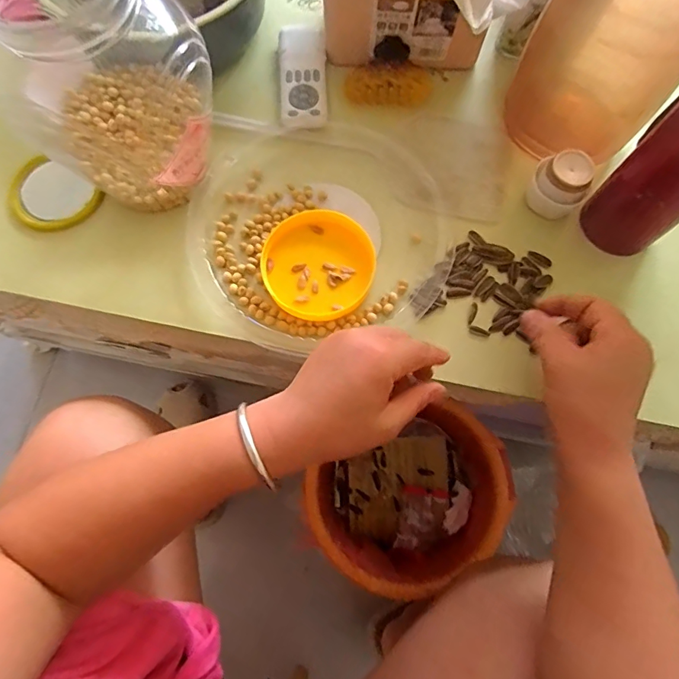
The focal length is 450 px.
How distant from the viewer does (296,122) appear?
1.474ft

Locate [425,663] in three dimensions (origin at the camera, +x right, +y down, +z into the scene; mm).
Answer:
(74, 279, 388)

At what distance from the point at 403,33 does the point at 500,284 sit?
265 millimetres

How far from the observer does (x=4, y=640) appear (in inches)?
9.60

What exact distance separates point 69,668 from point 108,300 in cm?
28.1

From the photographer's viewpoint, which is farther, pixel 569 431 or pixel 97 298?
pixel 97 298

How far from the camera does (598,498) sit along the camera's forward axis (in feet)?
0.942

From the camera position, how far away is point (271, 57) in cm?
49.2

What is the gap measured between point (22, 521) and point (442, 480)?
48.6 centimetres

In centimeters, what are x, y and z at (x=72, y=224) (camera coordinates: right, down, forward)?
(-25.3, -10.9, 42.7)

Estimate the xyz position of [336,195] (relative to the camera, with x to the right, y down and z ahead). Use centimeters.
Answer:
(-0.3, -13.9, 43.3)

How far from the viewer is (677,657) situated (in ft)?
0.870

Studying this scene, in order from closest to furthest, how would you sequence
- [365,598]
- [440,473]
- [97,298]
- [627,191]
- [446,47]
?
[627,191] < [97,298] < [446,47] < [440,473] < [365,598]

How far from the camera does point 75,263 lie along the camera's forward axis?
0.410 metres

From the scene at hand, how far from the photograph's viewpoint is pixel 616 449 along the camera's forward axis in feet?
0.926

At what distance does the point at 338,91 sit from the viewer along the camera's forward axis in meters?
0.468

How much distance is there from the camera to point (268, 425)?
0.285 meters

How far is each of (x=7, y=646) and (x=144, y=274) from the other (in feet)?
0.919

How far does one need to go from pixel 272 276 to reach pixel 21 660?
0.993 ft

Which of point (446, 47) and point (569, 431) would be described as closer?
point (569, 431)

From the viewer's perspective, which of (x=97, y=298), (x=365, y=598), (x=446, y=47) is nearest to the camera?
(x=97, y=298)

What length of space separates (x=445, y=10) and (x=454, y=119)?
93mm

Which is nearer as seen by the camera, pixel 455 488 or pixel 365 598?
pixel 455 488
